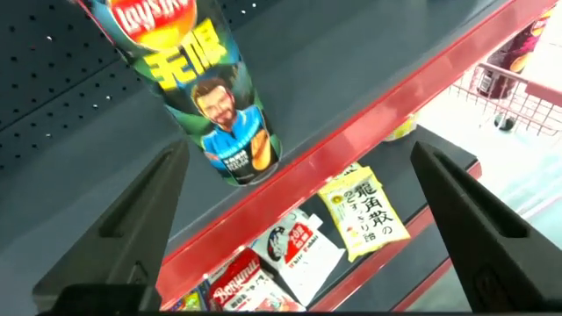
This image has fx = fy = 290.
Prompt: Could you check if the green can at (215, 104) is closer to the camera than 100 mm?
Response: Nope

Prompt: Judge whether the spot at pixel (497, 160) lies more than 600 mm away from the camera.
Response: Yep

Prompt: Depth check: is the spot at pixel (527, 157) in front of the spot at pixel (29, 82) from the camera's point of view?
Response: Nope

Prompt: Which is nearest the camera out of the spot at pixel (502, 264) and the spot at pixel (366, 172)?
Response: The spot at pixel (502, 264)

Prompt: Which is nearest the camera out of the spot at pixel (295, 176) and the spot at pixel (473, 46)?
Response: The spot at pixel (295, 176)

